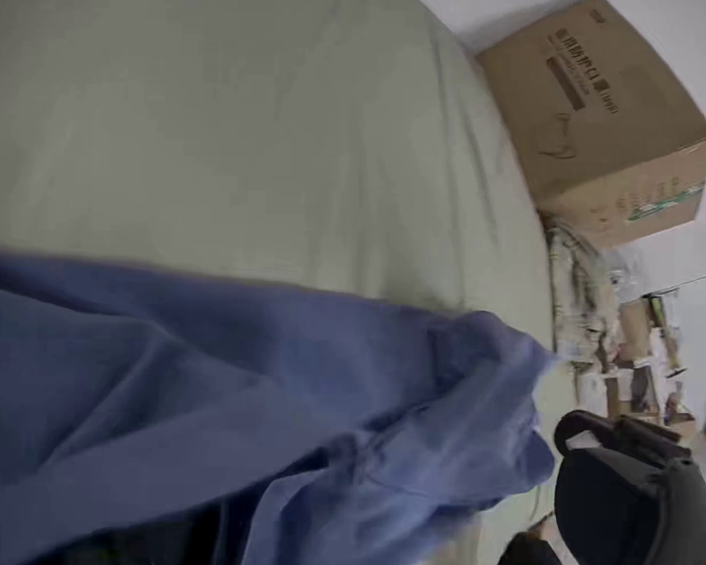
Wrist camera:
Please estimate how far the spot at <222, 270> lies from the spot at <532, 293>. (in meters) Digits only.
0.467
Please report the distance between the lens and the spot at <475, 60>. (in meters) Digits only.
0.836
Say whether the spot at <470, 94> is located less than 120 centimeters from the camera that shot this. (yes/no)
yes
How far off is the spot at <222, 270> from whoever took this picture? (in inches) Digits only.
5.8
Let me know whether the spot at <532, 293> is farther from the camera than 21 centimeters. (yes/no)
yes
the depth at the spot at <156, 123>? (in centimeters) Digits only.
14.0
